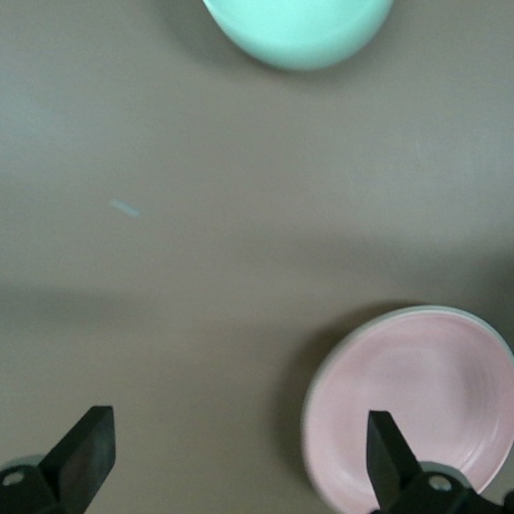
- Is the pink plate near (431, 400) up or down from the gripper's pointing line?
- down
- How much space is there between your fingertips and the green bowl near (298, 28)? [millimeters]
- about 275 millimeters
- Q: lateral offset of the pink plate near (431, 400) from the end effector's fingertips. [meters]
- right: 0.154 meters
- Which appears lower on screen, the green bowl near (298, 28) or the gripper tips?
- the gripper tips
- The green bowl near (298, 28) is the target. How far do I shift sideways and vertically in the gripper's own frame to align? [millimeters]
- right: 32 millimeters, up: 222 millimeters
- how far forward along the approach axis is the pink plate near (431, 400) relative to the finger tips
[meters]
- about 0.208 meters
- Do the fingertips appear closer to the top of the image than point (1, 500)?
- yes
